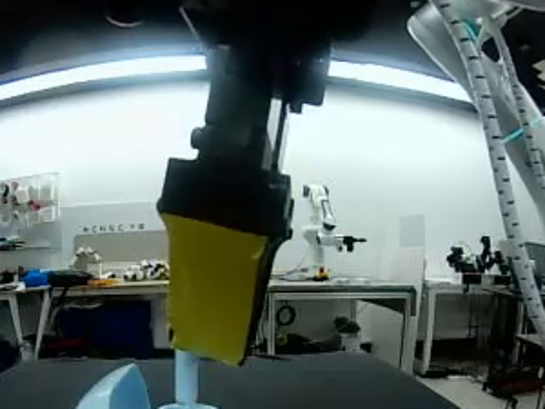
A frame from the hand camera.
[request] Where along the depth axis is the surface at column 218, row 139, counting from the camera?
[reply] approx. 8 centimeters
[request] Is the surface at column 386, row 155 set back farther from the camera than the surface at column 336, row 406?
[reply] yes
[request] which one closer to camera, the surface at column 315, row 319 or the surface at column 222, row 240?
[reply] the surface at column 222, row 240
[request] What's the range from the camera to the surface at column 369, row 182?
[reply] approx. 337 centimeters
